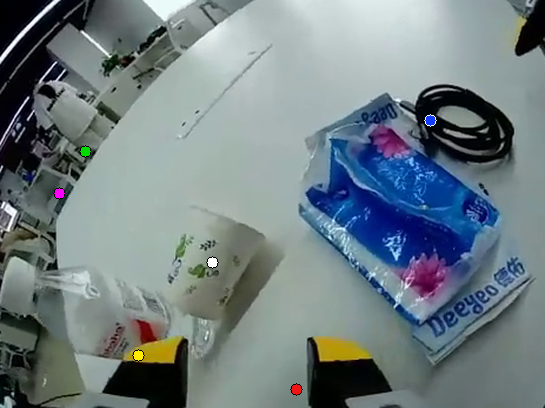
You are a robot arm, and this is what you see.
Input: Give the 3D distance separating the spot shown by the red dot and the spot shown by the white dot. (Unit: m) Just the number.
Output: 0.12
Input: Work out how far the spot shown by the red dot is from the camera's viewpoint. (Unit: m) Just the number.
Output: 0.14
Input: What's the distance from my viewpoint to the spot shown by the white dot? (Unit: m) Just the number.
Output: 0.17
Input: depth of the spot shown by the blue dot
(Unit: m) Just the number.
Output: 0.18
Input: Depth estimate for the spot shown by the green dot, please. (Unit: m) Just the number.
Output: 2.19
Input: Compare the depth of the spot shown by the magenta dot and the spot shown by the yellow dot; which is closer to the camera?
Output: spot shown by the yellow dot
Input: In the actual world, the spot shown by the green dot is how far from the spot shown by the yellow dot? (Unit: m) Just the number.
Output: 3.03
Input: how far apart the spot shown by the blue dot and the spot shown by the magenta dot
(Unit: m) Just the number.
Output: 2.85
